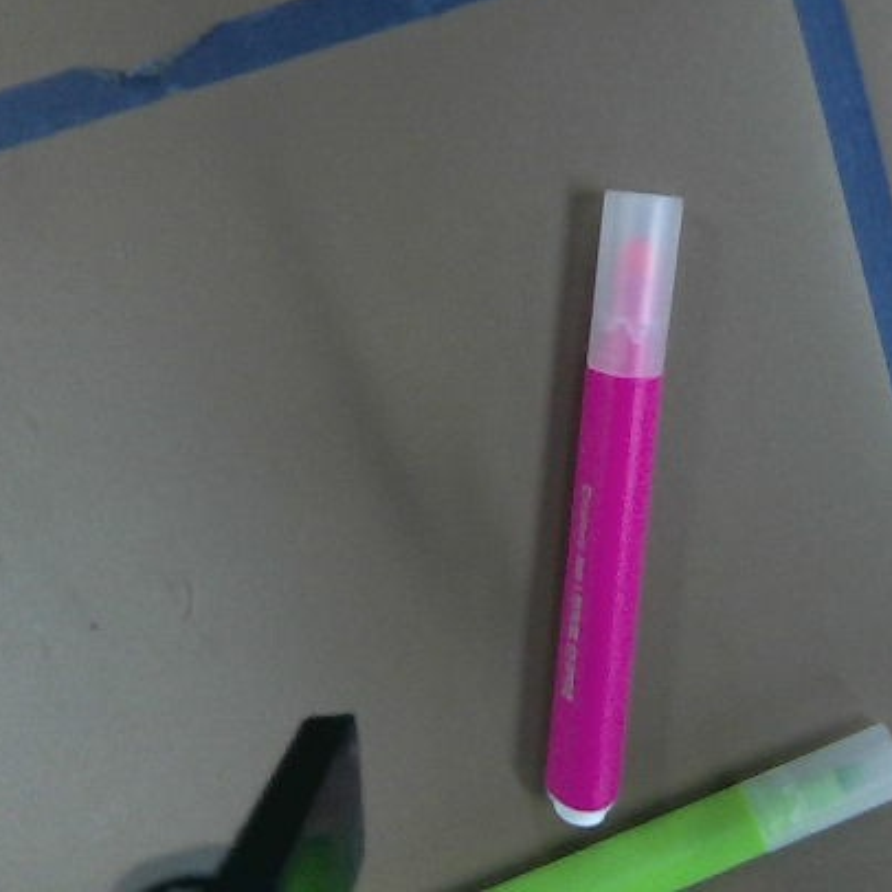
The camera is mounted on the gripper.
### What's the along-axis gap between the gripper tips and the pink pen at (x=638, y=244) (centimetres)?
4.3 centimetres

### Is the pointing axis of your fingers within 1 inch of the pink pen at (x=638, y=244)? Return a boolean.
false

